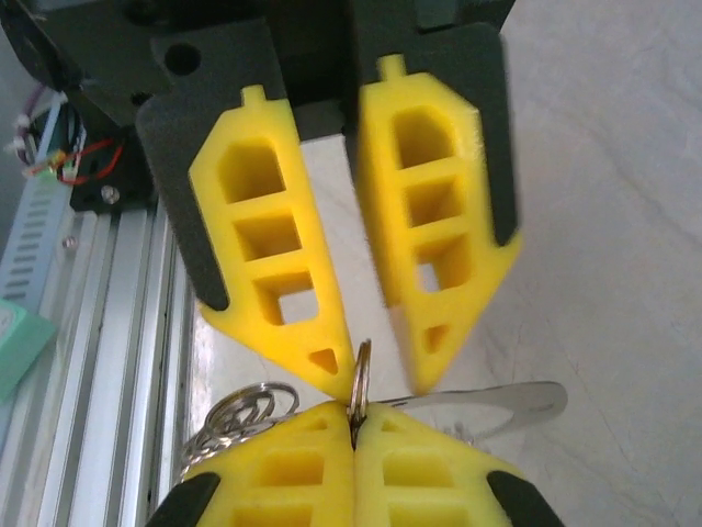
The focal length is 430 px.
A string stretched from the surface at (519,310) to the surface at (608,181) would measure 0.148 m.
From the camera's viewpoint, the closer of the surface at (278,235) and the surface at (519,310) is the surface at (278,235).
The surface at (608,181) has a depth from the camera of 0.355 m.
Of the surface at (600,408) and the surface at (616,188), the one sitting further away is the surface at (616,188).
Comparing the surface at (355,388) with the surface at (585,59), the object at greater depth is the surface at (585,59).
